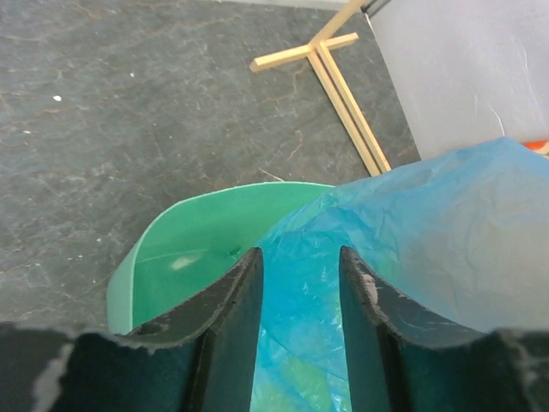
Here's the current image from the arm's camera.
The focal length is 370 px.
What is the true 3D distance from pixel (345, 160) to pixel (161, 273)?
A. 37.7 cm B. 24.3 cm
A.

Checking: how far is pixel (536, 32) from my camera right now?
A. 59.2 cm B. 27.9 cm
A.

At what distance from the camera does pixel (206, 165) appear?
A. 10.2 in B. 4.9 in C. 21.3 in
C.

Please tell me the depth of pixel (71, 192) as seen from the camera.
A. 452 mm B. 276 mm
A.

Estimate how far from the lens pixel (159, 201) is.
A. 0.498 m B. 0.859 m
A.

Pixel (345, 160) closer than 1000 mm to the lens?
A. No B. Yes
B.

